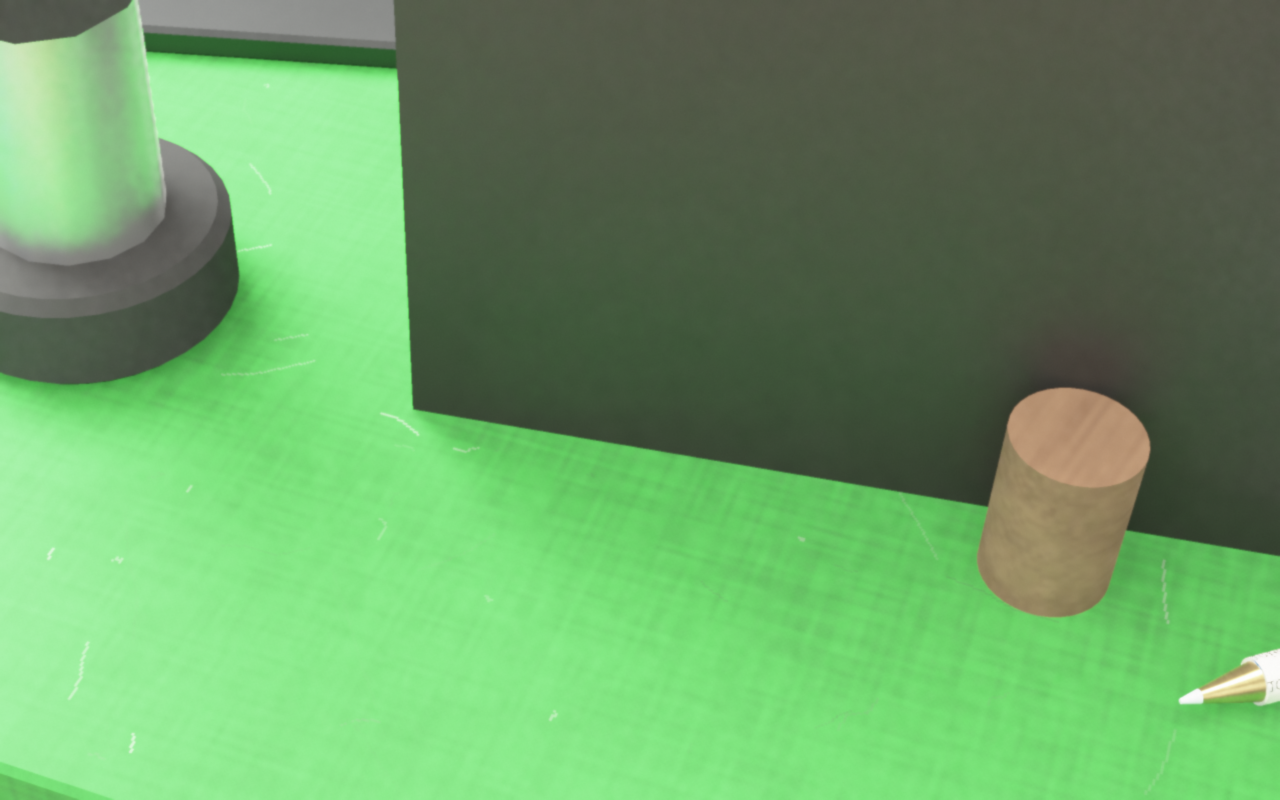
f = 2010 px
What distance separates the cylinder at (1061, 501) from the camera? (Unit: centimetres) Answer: Approximately 54.4 cm
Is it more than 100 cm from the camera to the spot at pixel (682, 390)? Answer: No
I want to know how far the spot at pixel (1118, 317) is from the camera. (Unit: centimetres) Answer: Approximately 54.8 cm
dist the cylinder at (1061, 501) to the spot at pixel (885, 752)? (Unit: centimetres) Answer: Approximately 8.3 cm
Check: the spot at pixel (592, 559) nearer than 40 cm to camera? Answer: No
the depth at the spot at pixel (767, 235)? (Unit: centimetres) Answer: Approximately 55.2 cm
